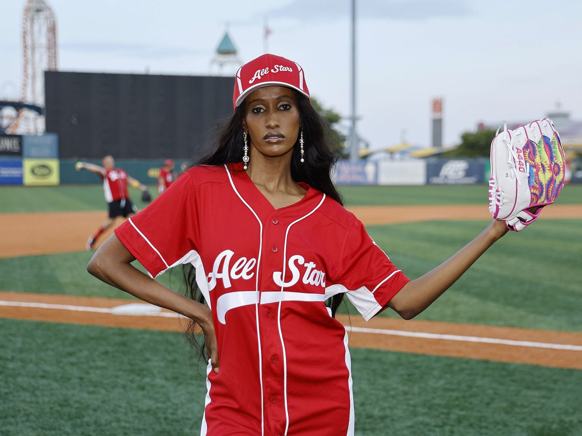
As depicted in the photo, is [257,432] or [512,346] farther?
[512,346]

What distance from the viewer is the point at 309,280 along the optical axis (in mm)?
1957

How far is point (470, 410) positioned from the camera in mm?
4047

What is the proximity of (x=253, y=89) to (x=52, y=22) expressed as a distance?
65.5m

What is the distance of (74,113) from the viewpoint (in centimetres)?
3771

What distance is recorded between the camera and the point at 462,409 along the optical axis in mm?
4060

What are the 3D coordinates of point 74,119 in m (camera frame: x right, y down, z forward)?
(-13.19, -6.01, 37.71)

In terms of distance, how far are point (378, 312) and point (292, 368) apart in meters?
0.35

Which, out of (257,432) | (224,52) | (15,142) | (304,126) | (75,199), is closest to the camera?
(257,432)

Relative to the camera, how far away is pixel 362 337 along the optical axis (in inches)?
228

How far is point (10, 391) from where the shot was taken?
169 inches

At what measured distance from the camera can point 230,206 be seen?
2.01 meters

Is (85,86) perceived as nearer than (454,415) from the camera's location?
No

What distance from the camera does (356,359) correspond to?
16.8ft

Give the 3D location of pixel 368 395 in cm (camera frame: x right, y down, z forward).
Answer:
(55, 125, 433)

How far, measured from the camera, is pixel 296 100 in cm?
215

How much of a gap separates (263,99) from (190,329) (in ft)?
3.26

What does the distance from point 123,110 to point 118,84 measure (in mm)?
1642

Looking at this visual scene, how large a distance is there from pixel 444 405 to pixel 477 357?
1.18m

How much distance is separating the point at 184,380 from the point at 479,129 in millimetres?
67524

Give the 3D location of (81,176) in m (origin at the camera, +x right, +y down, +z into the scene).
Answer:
(-12.48, -2.45, 36.82)

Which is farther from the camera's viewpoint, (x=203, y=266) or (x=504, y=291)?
(x=504, y=291)

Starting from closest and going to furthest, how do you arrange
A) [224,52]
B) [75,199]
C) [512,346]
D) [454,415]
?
[454,415], [512,346], [75,199], [224,52]
